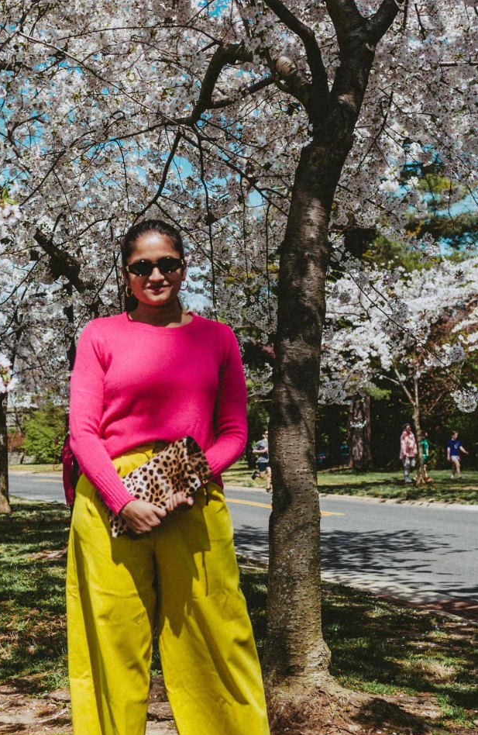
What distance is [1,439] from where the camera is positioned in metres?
15.0

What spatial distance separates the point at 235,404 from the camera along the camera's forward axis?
9.72 feet

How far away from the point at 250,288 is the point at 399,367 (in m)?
13.4

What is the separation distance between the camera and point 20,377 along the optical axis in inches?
480

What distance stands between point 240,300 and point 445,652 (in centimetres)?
437

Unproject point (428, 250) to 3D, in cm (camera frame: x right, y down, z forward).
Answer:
(205, -128, 929)

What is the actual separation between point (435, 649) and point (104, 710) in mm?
3641

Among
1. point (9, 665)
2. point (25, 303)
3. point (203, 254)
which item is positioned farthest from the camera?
point (25, 303)

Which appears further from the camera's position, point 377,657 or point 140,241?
point 377,657

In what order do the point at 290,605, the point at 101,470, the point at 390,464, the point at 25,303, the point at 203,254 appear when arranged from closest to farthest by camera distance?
the point at 101,470, the point at 290,605, the point at 203,254, the point at 25,303, the point at 390,464

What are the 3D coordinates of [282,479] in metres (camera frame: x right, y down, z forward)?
(0.21, 0.55, 4.23)

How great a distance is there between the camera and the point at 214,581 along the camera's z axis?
2.78m

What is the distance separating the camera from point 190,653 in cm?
282

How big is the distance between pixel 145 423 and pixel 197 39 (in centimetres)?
529

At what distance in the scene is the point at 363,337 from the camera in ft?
66.4

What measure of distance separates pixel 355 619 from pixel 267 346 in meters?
3.34

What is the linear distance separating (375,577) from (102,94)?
5947 millimetres

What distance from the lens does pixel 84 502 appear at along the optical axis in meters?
2.76

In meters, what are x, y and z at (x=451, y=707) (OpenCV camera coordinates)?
(1.05, 1.69, 4.37)

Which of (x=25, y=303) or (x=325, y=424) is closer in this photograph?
(x=25, y=303)

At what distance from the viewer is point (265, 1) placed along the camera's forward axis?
4676mm

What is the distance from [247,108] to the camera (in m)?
7.46

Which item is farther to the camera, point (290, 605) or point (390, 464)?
point (390, 464)
